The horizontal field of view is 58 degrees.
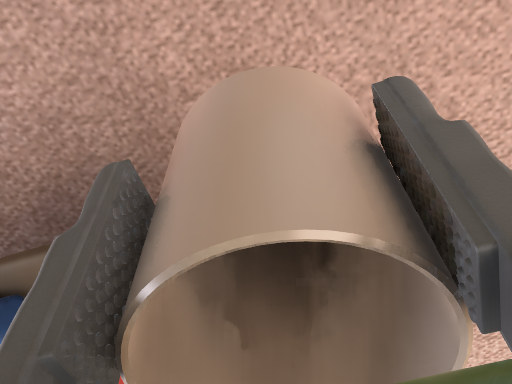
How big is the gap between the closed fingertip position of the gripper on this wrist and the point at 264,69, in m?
0.025

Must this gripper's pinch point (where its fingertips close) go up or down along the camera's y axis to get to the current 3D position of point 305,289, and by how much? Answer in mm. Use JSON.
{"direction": "down", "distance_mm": 49}

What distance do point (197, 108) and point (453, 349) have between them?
9.8 cm

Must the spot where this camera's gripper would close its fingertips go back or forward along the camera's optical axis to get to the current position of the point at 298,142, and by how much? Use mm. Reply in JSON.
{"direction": "back", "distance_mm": 39}

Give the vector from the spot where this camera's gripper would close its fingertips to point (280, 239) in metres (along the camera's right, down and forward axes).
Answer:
(0.004, 0.023, -0.066)

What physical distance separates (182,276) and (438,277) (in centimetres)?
8.3

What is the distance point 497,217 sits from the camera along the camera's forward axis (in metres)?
0.074

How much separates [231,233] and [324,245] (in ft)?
0.324

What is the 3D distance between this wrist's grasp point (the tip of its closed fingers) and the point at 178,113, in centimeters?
15.0

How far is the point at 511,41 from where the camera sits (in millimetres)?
265

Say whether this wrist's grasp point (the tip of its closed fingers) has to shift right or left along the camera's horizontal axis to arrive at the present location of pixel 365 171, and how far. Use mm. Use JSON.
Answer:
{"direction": "right", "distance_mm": 24}

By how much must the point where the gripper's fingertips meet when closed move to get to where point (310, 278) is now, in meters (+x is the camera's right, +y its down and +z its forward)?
(0.019, 0.046, 0.021)

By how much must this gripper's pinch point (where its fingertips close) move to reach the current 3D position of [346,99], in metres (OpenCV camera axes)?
(0.028, -0.014, 0.001)

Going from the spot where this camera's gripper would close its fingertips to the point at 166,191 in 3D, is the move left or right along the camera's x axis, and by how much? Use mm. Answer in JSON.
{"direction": "left", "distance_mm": 23}

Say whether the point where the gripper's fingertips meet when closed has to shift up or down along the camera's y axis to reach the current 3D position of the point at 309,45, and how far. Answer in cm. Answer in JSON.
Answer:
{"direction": "up", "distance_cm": 6.8}

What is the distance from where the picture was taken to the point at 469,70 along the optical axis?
0.274 m

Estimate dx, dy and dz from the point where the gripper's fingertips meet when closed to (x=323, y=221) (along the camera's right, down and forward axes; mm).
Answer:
(12, 20, -64)

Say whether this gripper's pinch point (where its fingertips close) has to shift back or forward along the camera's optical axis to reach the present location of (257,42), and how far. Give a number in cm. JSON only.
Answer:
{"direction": "forward", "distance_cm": 11.5}

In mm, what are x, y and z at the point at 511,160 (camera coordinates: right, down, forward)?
(170, -21, 309)

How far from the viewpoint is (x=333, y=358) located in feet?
0.455
